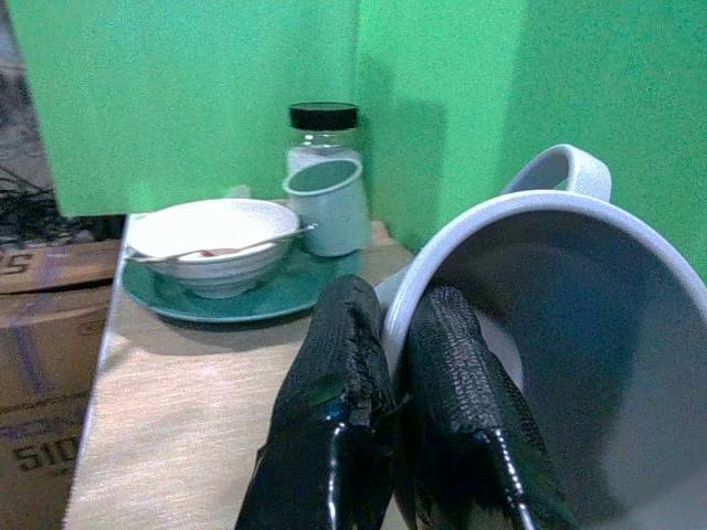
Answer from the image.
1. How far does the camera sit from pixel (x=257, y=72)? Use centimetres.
61.8
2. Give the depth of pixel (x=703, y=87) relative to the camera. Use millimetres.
215
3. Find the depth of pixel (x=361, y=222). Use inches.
17.7
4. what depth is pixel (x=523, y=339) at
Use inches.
5.4
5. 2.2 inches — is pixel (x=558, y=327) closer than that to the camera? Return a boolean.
False
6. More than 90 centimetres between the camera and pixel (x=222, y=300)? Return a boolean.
False
